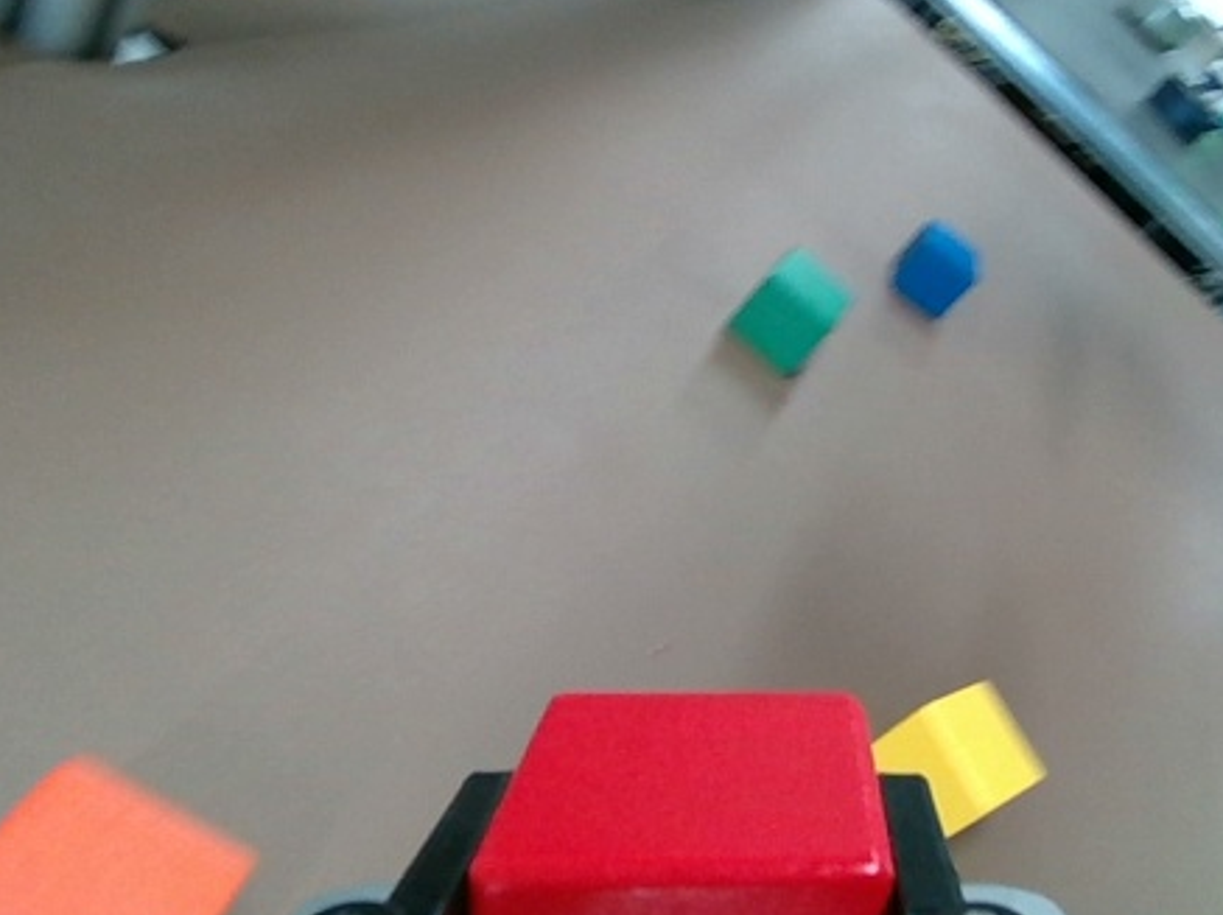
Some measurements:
Please work out how wide the blue block @ (936, 267) is. Measure in millimetres. A rough figure will do.
Answer: 63
Can you tell how far the red block @ (681, 871) is from the camera, in millimetres? A rough figure will do.
Answer: 127
Estimate how far from the lens the blue block @ (936, 267) is. Measure in millimetres. A rough figure will do.
Answer: 824
Measure the blue block @ (936, 267) to the red block @ (681, 871), straight line. Measure in millimetres. A rough figure will do.
Answer: 731
